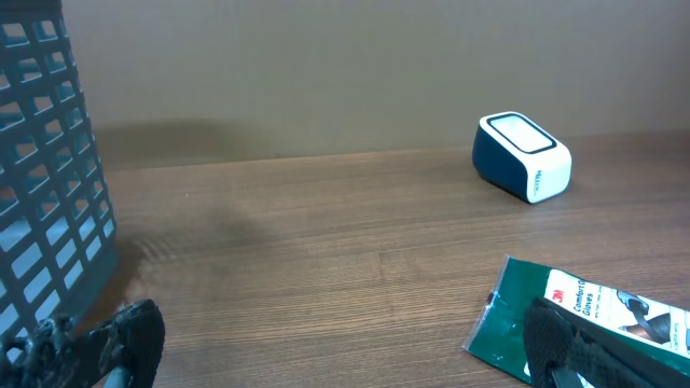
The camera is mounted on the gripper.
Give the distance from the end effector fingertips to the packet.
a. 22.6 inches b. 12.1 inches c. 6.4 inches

b

